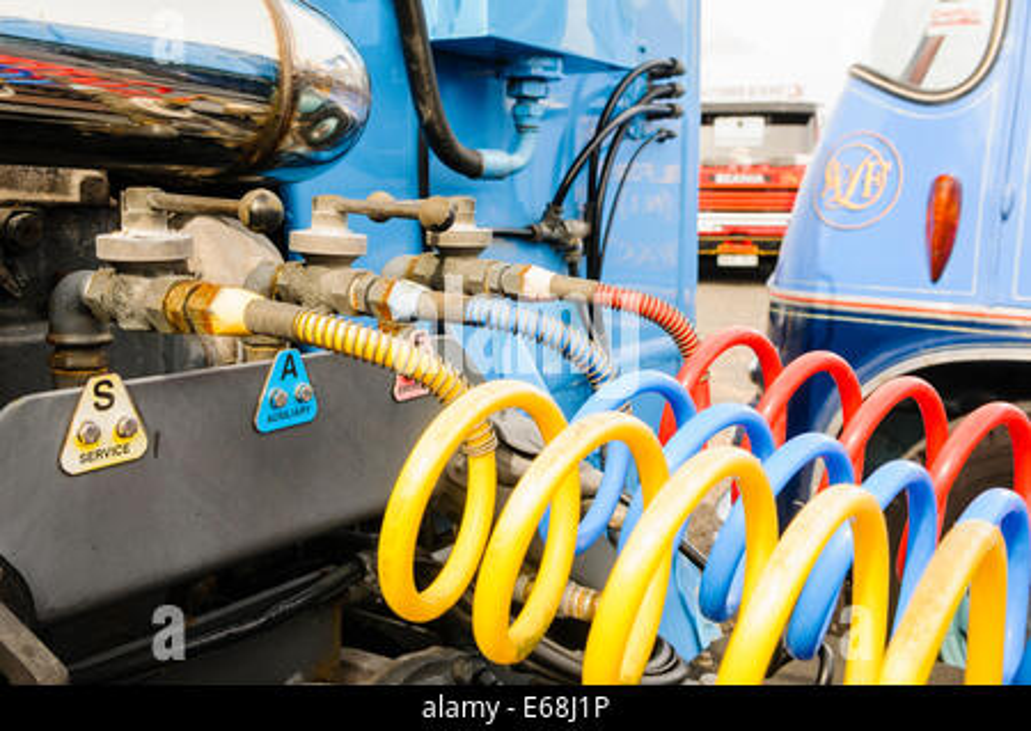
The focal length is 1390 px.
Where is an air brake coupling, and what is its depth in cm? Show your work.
Position in the image: (491, 278)
Edges: (386, 266), (594, 292)
Apparent size = sqrt((594 - 386)^2 + (292 - 266)^2) = 210 px
Real size: about 13.9 cm
Depth = focal length * real size / apparent size = 1390 * 13.9 / 210 = 92.0 cm
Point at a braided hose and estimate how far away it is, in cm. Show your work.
Position in the image: (392, 360)
Edges: (301, 312), (496, 438)
Apparent size = sqrt((496 - 301)^2 + (438 - 312)^2) = 232 px
Real size: about 12.0 cm
Depth = focal length * real size / apparent size = 1390 * 12.0 / 232 = 71.9 cm
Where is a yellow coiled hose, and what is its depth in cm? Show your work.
Position in the image: (656, 551)
Edges: (390, 505), (1004, 610)
Apparent size = sqrt((1004 - 390)^2 + (610 - 505)^2) = 623 px
Real size: about 31.1 cm
Depth = focal length * real size / apparent size = 1390 * 31.1 / 623 = 69.4 cm
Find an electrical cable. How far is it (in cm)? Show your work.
Position in the image: (603, 184)
Edges: (587, 276), (656, 85)
Apparent size = sqrt((656 - 587)^2 + (276 - 85)^2) = 203 px
Real size: about 19.8 cm
Depth = focal length * real size / apparent size = 1390 * 19.8 / 203 = 135.6 cm
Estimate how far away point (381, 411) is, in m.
0.826
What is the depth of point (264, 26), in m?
0.757
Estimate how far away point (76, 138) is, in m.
0.729
